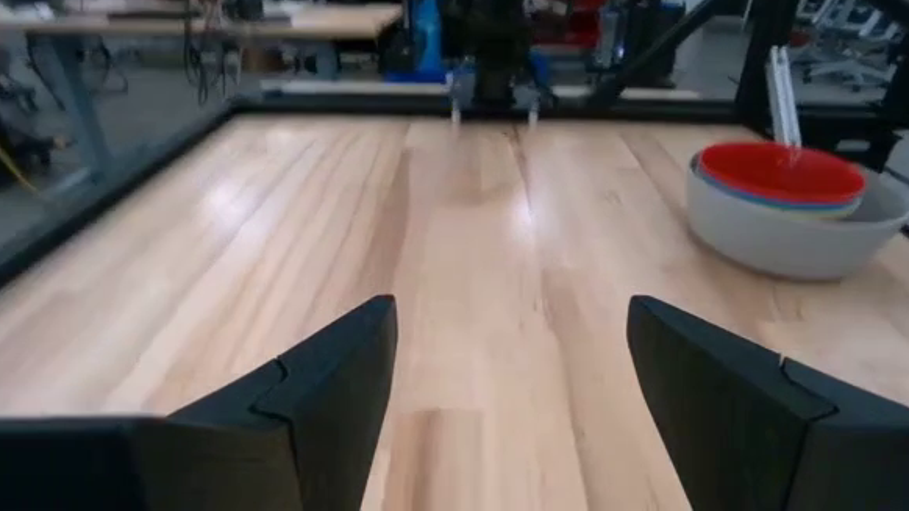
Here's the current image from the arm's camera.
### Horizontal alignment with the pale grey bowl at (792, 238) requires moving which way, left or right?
Right.

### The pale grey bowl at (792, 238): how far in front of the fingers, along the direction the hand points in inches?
9.6 inches.

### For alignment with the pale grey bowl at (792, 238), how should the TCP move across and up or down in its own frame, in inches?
Right: 8.7 inches, then down: 2.8 inches.

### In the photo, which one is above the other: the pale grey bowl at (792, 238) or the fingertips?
The pale grey bowl at (792, 238).

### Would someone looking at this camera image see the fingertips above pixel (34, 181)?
No.

